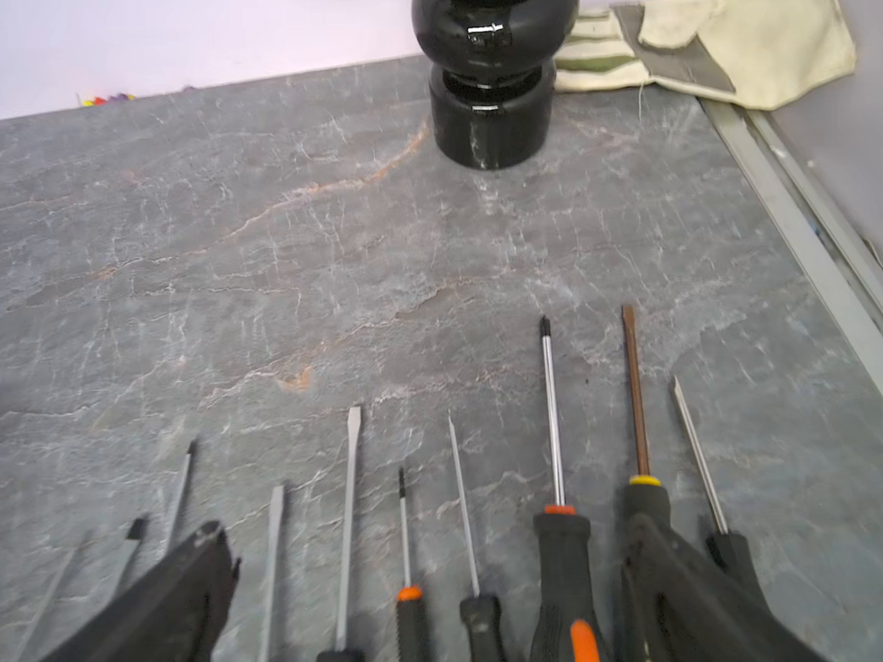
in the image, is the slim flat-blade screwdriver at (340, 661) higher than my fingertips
no
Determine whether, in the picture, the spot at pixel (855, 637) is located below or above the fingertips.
below
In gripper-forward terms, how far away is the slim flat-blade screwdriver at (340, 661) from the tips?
3.0 centimeters
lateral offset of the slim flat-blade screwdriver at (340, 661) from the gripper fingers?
left by 3.6 centimeters
